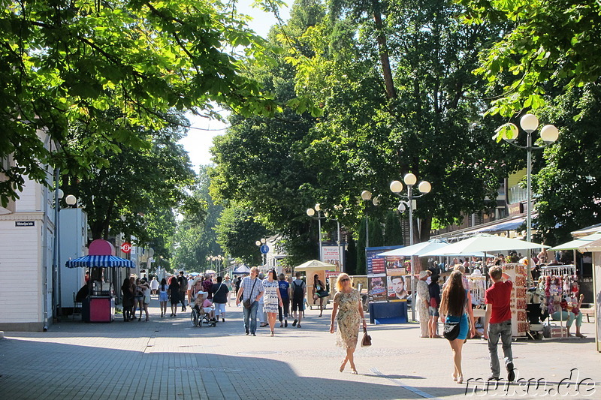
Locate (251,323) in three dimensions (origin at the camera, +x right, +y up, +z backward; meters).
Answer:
(-1.38, -3.47, -21.86)

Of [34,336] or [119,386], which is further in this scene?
[34,336]

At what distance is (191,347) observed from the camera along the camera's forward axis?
18.3 meters

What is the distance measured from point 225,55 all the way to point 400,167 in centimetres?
2285

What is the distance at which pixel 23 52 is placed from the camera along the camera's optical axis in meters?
11.3

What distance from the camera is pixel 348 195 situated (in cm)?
3384

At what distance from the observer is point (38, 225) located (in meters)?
24.6

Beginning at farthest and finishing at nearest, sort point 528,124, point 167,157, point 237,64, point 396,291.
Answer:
1. point 167,157
2. point 396,291
3. point 528,124
4. point 237,64

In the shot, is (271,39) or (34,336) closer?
(34,336)

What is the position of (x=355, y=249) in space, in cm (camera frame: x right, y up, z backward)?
(369, -331, -5209)

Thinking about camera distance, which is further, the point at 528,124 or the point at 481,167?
the point at 481,167

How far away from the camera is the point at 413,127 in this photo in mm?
30578

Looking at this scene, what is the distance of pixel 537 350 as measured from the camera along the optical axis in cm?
1516

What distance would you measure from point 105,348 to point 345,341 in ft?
25.6

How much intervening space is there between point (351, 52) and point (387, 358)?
19541mm

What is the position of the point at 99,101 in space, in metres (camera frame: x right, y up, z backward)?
(-3.19, 1.56, -12.38)

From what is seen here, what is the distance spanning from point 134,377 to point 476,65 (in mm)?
21727

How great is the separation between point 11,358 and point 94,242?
14130 mm

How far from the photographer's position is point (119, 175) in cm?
3450

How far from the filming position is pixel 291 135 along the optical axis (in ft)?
152

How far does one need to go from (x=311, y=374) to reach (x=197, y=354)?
4.52m

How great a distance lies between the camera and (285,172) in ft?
147

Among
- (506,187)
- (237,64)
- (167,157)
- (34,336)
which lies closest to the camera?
(237,64)
